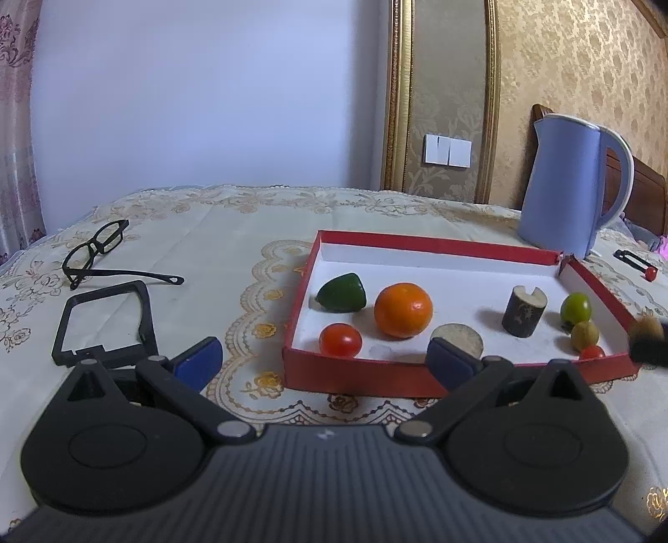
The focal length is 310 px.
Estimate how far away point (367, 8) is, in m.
0.728
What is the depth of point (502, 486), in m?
0.038
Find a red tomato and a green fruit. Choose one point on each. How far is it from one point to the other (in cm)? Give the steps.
Red tomato: at (339, 340), depth ≈ 19.0 cm
Green fruit: at (342, 295), depth ≈ 24.4 cm
Offset across the image ≈ 2.3 cm
Depth offset = 24.4 − 19.0 = 5.4 cm
Distance = √(offset across the image² + depth offset²) = √(2.3² + 5.4²) = 5.9 cm
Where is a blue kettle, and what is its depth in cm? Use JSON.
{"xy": [562, 208], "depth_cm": 38.4}
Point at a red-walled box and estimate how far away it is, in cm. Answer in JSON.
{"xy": [469, 280], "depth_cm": 30.8}
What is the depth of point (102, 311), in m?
0.228
